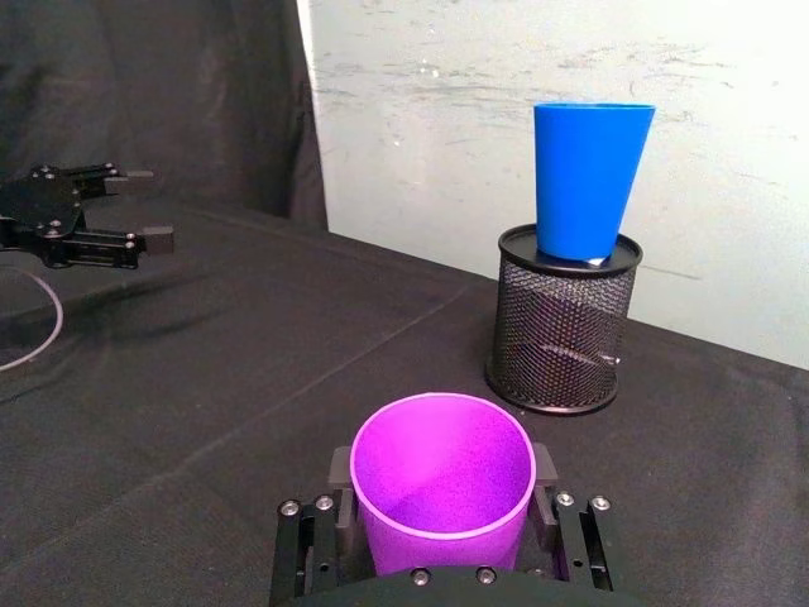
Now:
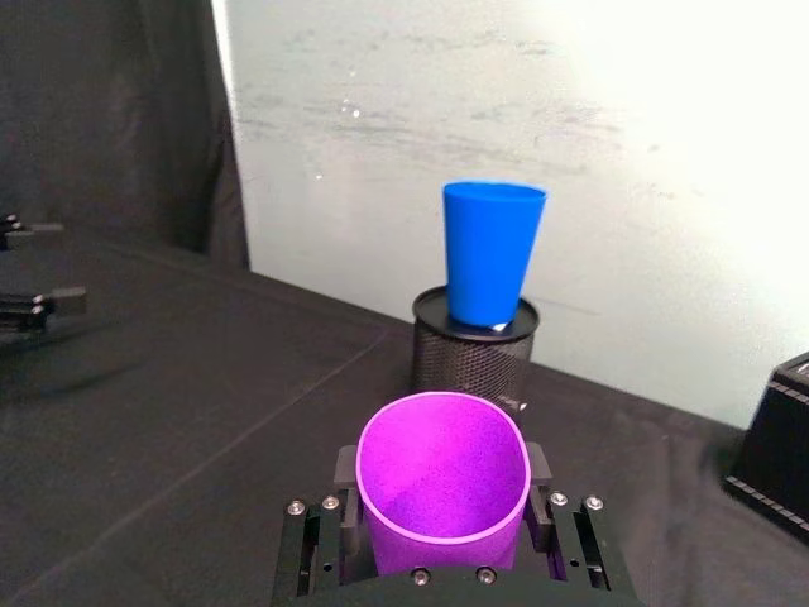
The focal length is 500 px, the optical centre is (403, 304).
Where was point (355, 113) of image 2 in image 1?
[434, 73]
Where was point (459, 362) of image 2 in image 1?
[547, 298]
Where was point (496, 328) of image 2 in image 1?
[591, 262]
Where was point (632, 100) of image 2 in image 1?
[751, 28]
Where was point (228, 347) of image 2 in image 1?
[307, 298]
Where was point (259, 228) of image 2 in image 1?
[338, 198]
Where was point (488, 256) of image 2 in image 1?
[585, 178]
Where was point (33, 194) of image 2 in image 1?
[132, 165]
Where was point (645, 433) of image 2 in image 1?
[764, 392]
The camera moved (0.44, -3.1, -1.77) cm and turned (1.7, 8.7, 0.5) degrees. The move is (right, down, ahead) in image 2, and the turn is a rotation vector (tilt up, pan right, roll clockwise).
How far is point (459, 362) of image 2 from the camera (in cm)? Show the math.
In image 1: (547, 298)
Lens distortion: small
With the camera's turn undone = (547, 298) rotated by (-1.7, -8.7, -0.5) degrees = (468, 312)
Disparity in y = 312 - 362 = -50 px
Pixels from centre = 312 - 304 = 8 px
Depth = (focal length * move down - pixels from centre * move ahead) / disparity = (500 * (-3.1) - 8 * (-1.77)) / (-50) = (-1550 - (-14.16)) / (-50) = -1535.84 / (-50) = 30.7 cm
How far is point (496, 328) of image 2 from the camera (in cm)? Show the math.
In image 1: (591, 262)
Lens distortion: small
With the camera's turn undone = (591, 262) rotated by (-1.7, -8.7, -0.5) degrees = (508, 277)
Disparity in y = 277 - 328 = -51 px
Pixels from centre = 277 - 304 = -27 px
Depth = (focal length * move down - pixels from centre * move ahead) / disparity = (500 * (-3.1) - (-27) * (-1.77)) / (-51) = (-1550 - 47.79) / (-51) = -1597.79 / (-51) = 31.3 cm
